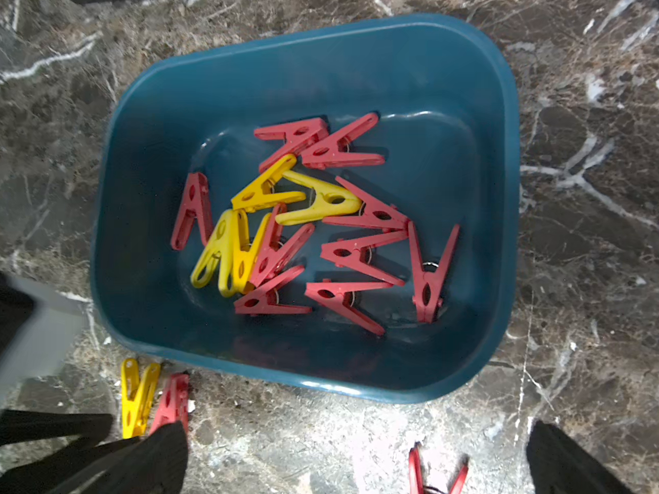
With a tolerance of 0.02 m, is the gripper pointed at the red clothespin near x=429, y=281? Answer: No
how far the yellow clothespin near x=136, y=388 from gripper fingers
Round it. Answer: Right now, the yellow clothespin near x=136, y=388 is 0.26 m from the gripper tips.
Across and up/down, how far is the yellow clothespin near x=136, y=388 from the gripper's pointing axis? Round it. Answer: The sideways and vertical offset from the gripper's axis to the yellow clothespin near x=136, y=388 is 0.18 m left and 0.13 m down.
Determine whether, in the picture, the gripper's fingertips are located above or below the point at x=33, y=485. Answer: The gripper's fingertips appear above the point at x=33, y=485 in the picture.
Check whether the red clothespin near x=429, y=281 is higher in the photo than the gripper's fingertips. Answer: Yes.
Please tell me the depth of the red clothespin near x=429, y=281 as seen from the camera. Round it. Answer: The depth of the red clothespin near x=429, y=281 is 0.20 m.
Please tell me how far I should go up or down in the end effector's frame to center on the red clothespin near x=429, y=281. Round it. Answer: The up/down move of the end effector in its own frame that lines it up with the red clothespin near x=429, y=281 is 0.02 m down.
